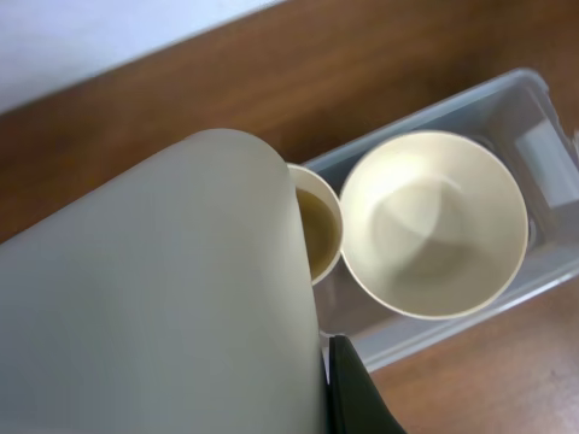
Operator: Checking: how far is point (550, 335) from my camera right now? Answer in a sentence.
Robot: In this image, the depth of point (550, 335) is roughly 15.5 in.
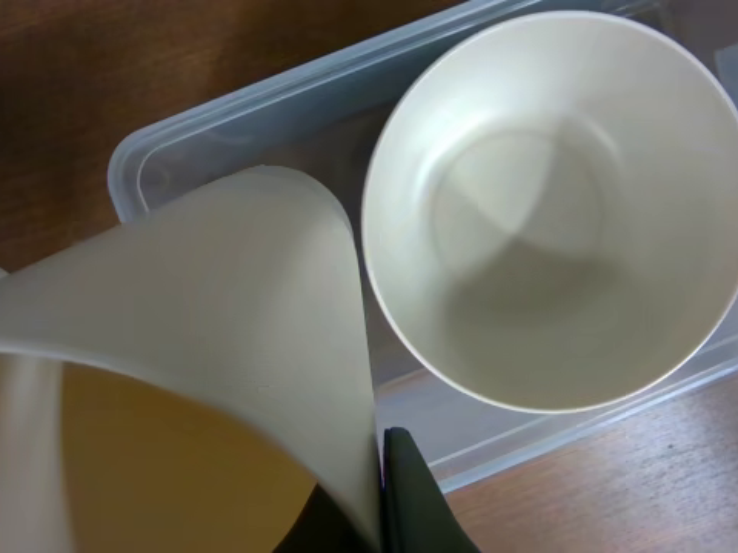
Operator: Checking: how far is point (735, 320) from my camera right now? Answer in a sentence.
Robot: In this image, the depth of point (735, 320) is roughly 12.8 in.
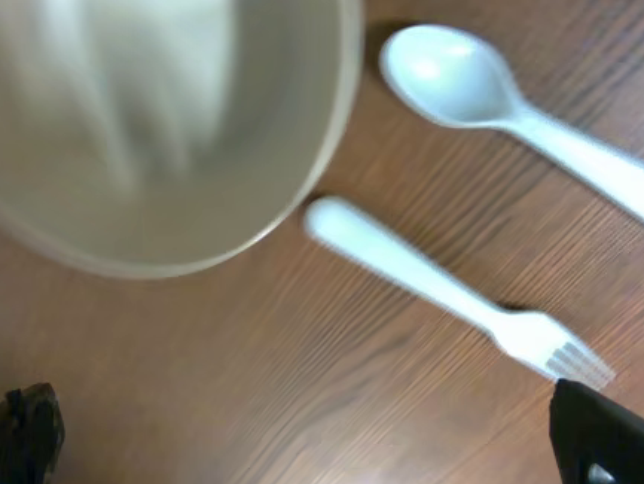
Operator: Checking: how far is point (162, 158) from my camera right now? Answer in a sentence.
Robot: In this image, the depth of point (162, 158) is roughly 9.3 in.
